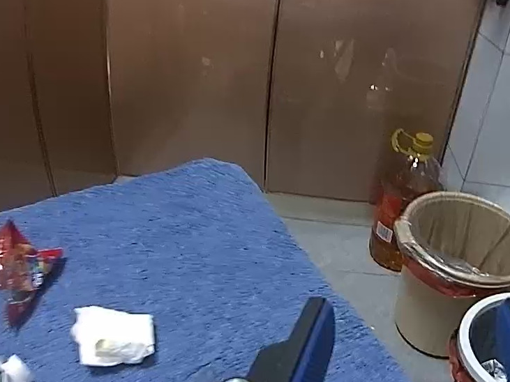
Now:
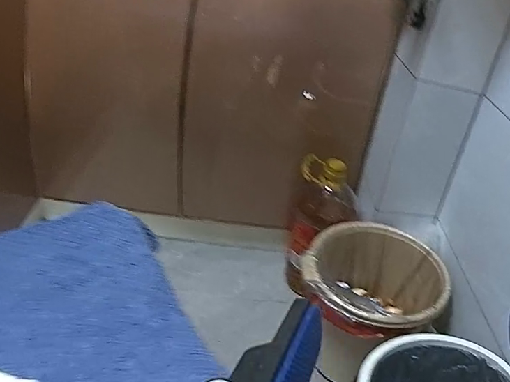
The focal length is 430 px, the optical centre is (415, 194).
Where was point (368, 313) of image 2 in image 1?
[463, 273]
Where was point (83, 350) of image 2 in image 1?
[202, 288]
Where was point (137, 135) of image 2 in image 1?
[223, 111]
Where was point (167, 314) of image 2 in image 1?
[288, 254]
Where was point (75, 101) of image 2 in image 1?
[159, 79]
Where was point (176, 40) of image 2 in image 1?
[264, 19]
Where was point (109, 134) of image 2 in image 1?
[194, 110]
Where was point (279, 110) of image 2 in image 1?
[366, 86]
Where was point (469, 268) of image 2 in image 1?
out of view
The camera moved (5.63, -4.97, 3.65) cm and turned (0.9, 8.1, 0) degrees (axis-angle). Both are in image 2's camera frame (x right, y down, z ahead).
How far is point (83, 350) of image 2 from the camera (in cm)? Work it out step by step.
Match in image 1: (202, 288)
Lens distortion: too large to triangulate
Depth ≈ 27.6 cm
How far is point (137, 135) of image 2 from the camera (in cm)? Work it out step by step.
Match in image 1: (223, 111)
Lens distortion: too large to triangulate
Depth ≈ 85.8 cm
